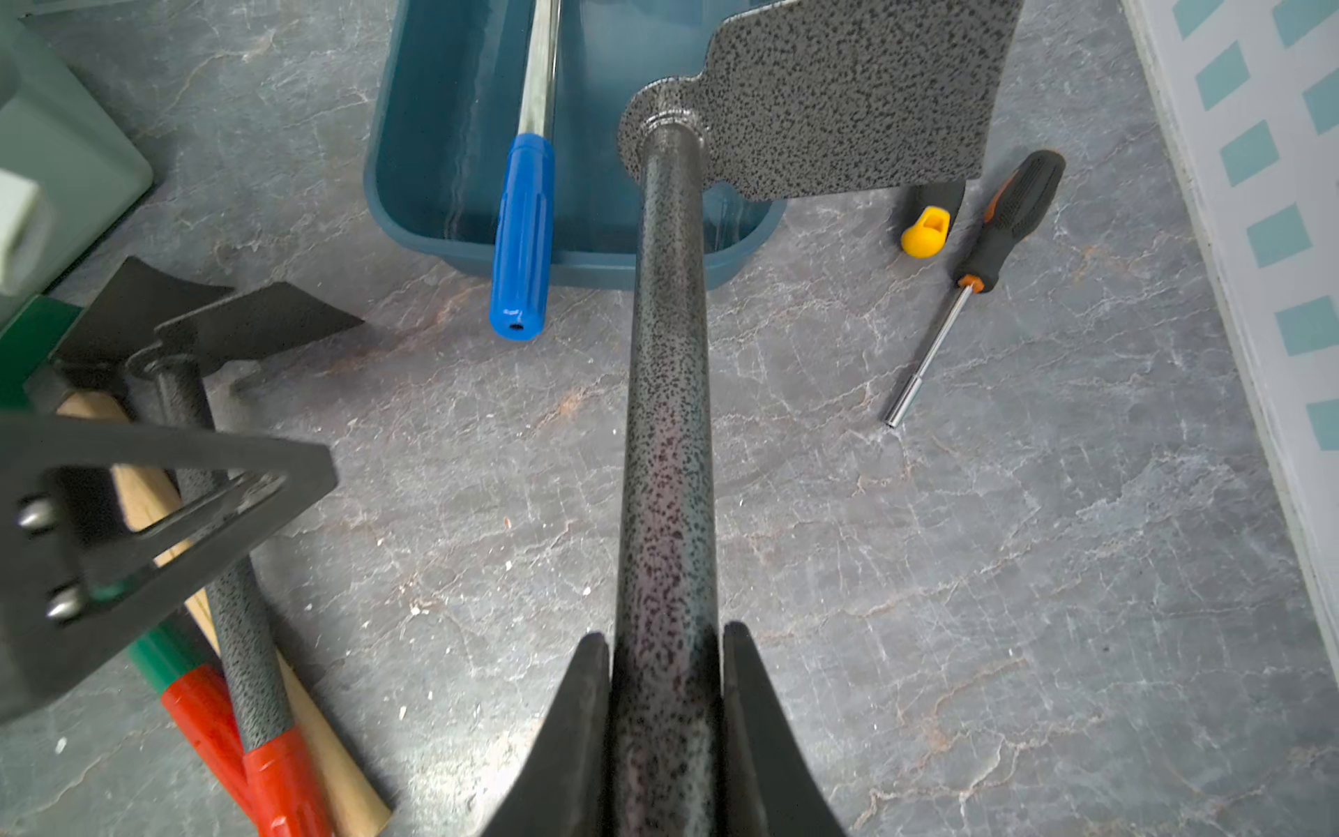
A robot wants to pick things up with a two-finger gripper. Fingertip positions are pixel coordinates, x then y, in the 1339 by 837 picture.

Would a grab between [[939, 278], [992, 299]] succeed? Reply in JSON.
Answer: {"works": true}

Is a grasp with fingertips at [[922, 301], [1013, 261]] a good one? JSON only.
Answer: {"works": false, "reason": "finger_hits_object"}

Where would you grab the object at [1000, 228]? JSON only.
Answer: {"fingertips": [[946, 242], [1019, 276]]}

